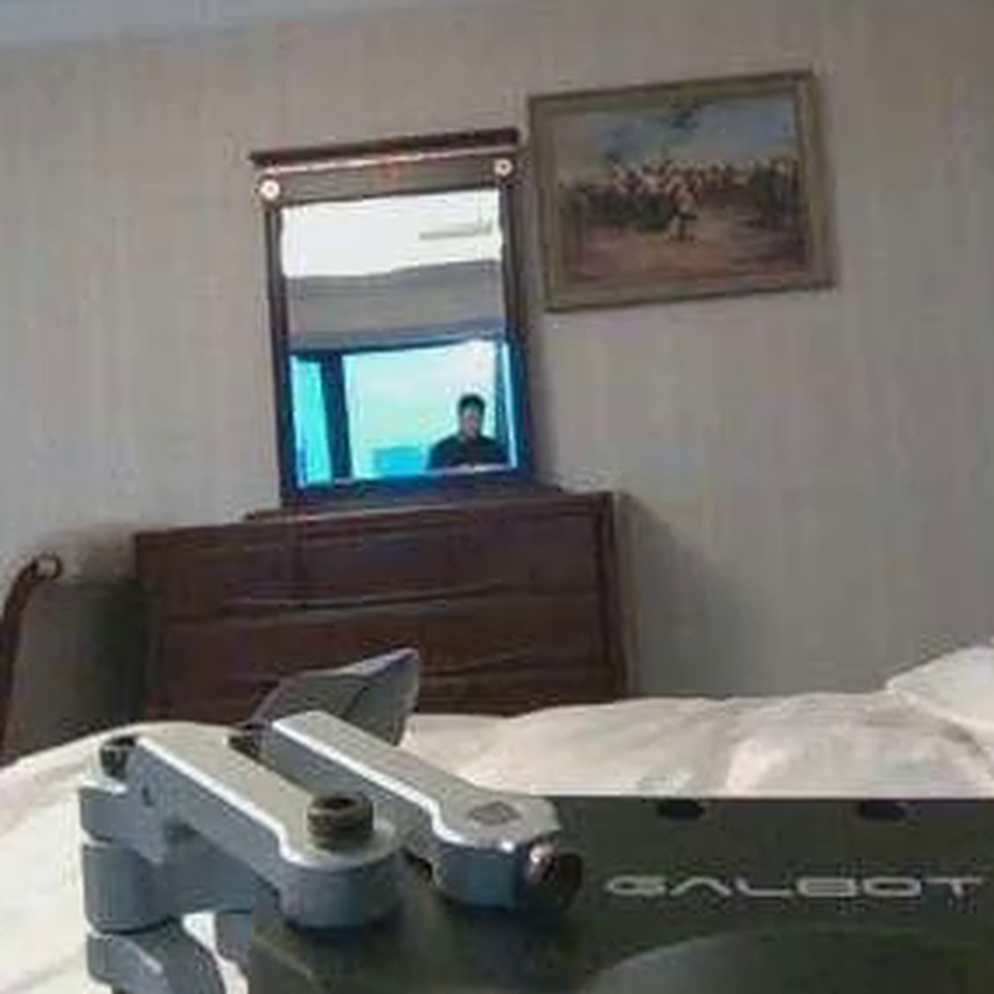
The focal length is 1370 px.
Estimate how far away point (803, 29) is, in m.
3.806
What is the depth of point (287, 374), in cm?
371.9
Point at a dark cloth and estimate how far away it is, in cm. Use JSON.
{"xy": [462, 451], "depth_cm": 370.6}
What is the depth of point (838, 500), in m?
3.700
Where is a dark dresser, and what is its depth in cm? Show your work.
Pixel: (500, 584)
Edge pixels: (148, 628), (618, 592)
Apparent size = sqrt((618 - 148)^2 + (628 - 592)^2) = 471 px
Physical size: about 112.3 cm
Distance from the camera = focal length * physical size / apparent size = 1370 * 112.3 / 471 = 326.6 cm
